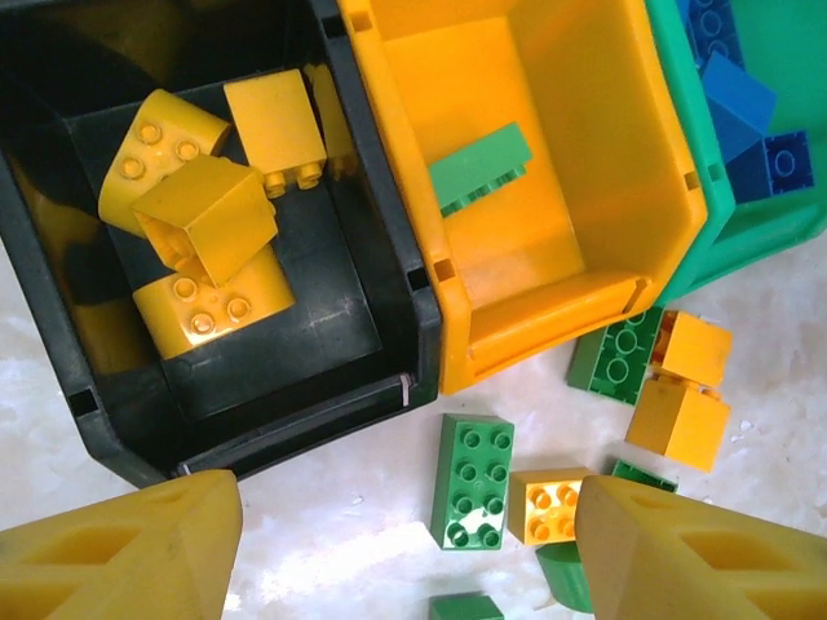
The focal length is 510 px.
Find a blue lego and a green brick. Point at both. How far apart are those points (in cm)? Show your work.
Blue lego: pixel (777, 167), depth ≈ 26.2 cm
Green brick: pixel (474, 444), depth ≈ 24.7 cm
Offset in the image plane ≈ 21.3 cm
Depth offset = 26.2 - 24.7 = 1.5 cm
Straight-line distance = √(offset in the image plane² + depth offset²) = √(21.3² + 1.5²) = 21.4 cm
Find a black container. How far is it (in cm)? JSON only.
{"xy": [340, 362], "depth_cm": 24.7}
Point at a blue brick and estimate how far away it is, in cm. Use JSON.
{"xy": [711, 29], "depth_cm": 27.5}
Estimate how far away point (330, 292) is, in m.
0.246
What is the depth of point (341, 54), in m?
0.170
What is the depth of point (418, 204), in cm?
17.6
